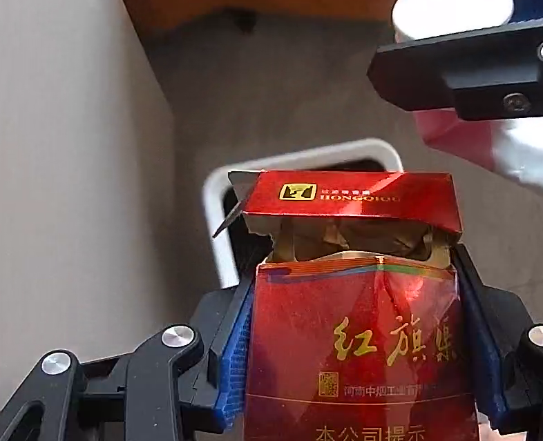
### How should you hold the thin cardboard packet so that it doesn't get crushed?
Grip it gently by its sides

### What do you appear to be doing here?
Dropping an empty packet into a bin

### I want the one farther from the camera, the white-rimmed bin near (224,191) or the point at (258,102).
point at (258,102)

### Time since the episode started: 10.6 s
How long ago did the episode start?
The episode started 10.6 seconds ago.

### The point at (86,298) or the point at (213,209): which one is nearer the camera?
point at (86,298)

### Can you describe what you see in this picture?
A gripper holds an open, crumpled red packet with gold Chinese lettering above a white-rimmed container on a grey-brown floor.

